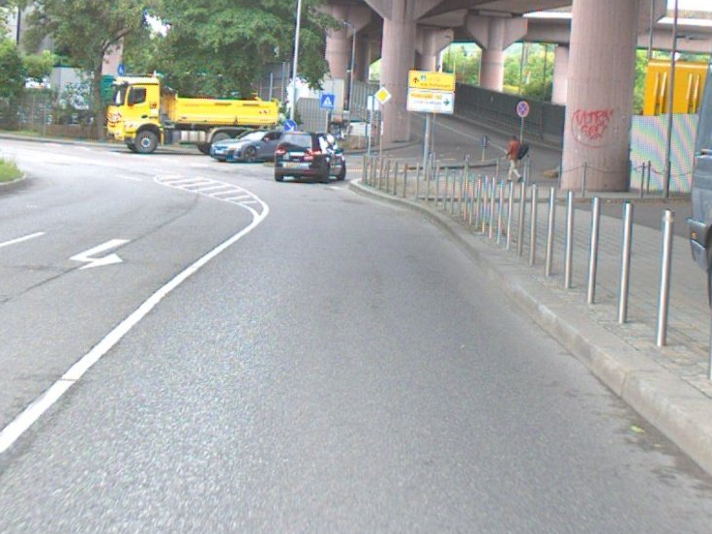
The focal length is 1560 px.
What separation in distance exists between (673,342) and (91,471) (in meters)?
5.04

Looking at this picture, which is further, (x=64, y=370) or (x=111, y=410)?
(x=64, y=370)

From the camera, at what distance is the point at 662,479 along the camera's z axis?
24.0ft

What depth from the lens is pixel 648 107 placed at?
58844mm

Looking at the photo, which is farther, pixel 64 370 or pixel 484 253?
pixel 484 253

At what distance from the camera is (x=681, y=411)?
8468 mm

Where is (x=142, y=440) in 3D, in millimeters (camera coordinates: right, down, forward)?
(-1046, 809, 7701)

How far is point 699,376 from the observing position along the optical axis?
369 inches

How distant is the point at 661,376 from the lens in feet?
30.5

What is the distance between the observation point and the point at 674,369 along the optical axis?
967cm

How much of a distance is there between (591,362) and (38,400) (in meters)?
4.25

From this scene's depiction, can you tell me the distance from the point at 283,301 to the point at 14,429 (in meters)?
6.72

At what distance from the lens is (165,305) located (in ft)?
45.7

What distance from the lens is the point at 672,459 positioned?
777 cm

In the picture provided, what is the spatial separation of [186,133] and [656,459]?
66613 millimetres

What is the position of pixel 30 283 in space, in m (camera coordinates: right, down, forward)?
(-3.25, 0.16, 15.50)

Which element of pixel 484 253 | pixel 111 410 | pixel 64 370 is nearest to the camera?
pixel 111 410

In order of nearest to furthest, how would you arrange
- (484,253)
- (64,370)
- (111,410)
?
(111,410), (64,370), (484,253)

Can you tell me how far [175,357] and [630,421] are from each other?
10.7ft

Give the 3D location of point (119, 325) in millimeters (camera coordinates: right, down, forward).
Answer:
(-1872, 443, 12342)

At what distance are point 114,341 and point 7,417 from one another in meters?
3.01

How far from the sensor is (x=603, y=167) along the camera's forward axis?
1852 inches

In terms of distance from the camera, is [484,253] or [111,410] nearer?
[111,410]
